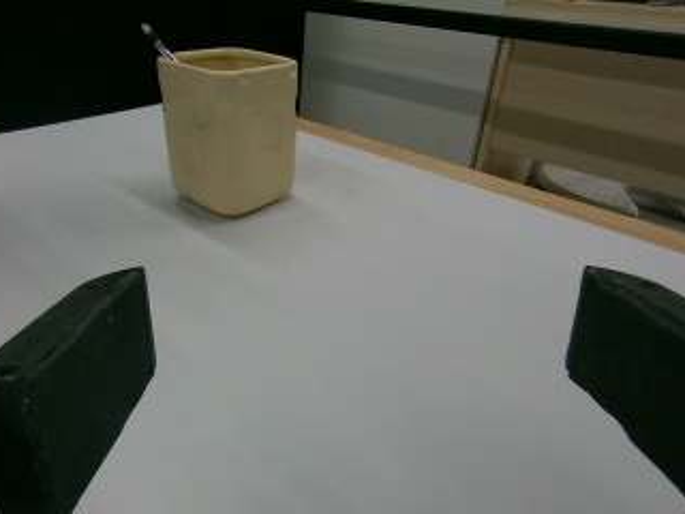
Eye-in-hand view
The point at 18,86 sits 34in from the camera.
The point at 397,416 sits 8in from the camera.
The point at 553,78 sits 53in from the camera.
The point at 531,93 sits 55in from the camera.
The point at 531,472 sits 7in from the camera.
The point at 377,367 sits 9in from the camera.
